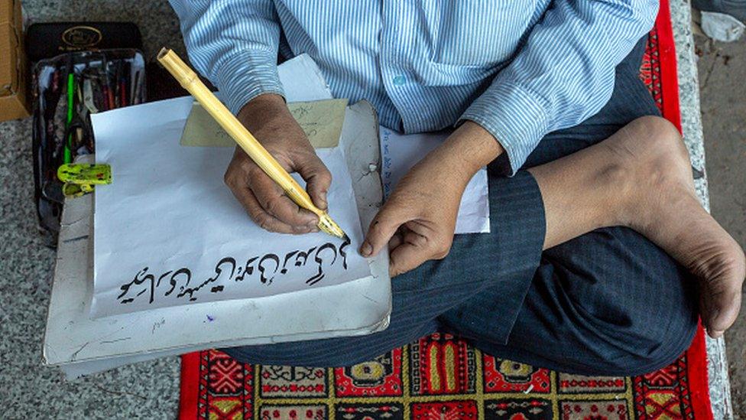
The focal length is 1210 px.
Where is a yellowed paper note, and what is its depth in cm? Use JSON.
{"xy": [303, 112], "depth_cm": 128.7}
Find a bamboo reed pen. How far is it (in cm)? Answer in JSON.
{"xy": [244, 138], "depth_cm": 106.1}
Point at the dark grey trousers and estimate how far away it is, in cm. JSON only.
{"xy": [533, 284], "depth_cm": 138.9}
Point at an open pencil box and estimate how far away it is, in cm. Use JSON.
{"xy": [72, 114], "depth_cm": 156.6}
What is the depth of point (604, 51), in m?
1.271
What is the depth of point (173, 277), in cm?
118.9
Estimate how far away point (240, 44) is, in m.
1.299
